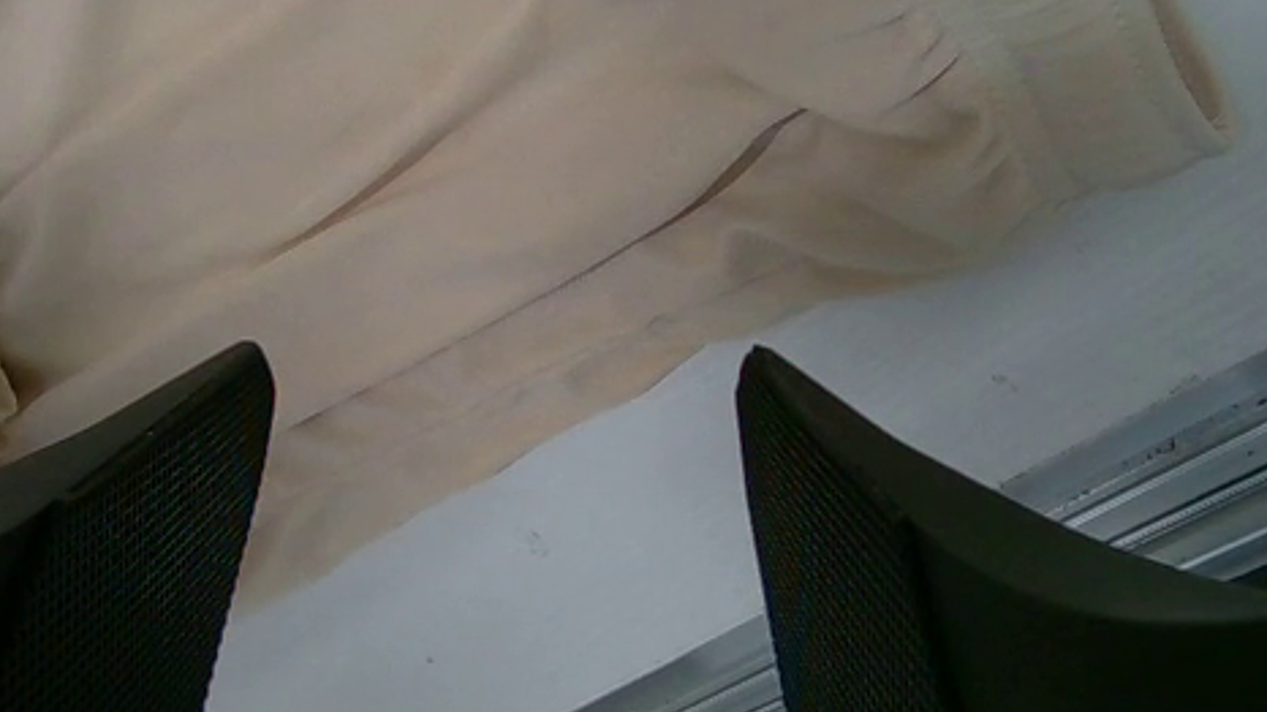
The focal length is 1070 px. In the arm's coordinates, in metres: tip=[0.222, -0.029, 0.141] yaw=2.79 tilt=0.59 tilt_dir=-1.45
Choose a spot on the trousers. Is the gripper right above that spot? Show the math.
Trousers: at (433, 36)
Where the gripper would land: (664, 145)
Offset right in the image ≈ -0.063 m
Offset up in the image ≈ 0.021 m
Image right, in the arm's axes = (cos(yaw), sin(yaw)) = (cos(2.79), sin(2.79)) = (-0.939, 0.344)
Image up, in the arm's axes = (-sin(yaw), cos(yaw)) = (-0.344, -0.939)
Move = offset right × image right + offset up × image up = -0.063 × (-0.939, 0.344) + 0.021 × (-0.344, -0.939) = (0.052, -0.041) m
Goal = tip + move = (0.222, -0.029) + (0.052, -0.041) = (0.274, -0.070) m
Distance to move = √(0.052² + (-0.041)²) = 0.066 m
Lined up (within 0.02 m)? 0.066 ≥ 0.02, so no
